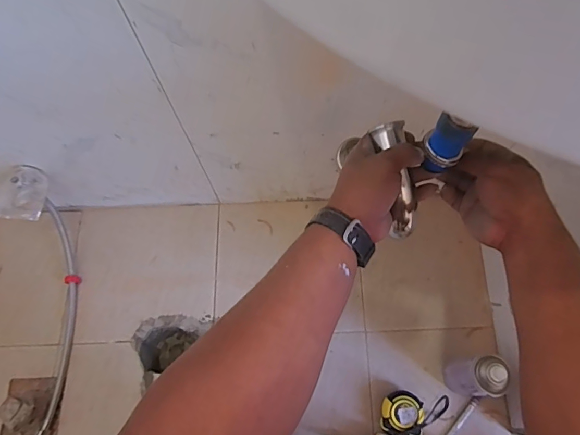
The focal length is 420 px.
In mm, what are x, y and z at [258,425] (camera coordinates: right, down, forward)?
(-22, 147, 293)

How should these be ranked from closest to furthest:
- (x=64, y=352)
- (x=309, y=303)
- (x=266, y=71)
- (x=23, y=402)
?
(x=309, y=303), (x=266, y=71), (x=23, y=402), (x=64, y=352)

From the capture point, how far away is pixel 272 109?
625 mm

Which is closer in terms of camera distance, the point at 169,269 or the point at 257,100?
the point at 257,100

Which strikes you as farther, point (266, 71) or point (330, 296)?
point (266, 71)

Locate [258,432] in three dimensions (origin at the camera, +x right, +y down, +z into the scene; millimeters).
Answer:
(-22, 151, 293)

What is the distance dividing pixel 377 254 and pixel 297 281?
0.535 m

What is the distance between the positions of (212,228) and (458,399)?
0.601 meters

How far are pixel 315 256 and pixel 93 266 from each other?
0.718 metres

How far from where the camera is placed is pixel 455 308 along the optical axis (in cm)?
82.9

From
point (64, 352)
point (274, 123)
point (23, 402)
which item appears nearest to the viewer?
point (274, 123)

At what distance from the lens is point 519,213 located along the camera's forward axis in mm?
362

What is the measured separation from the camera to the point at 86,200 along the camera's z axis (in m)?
0.925

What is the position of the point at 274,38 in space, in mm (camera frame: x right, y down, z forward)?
(-18, -219, 515)

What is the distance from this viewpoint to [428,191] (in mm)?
443

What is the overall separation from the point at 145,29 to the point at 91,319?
61.9 cm

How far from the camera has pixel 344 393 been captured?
0.778 metres

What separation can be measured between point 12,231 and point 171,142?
1.526ft

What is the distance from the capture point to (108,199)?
92.7 centimetres

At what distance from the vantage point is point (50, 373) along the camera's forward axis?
0.841 metres

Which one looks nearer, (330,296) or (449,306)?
(330,296)

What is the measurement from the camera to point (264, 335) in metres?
0.313

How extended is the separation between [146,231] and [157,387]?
2.140ft
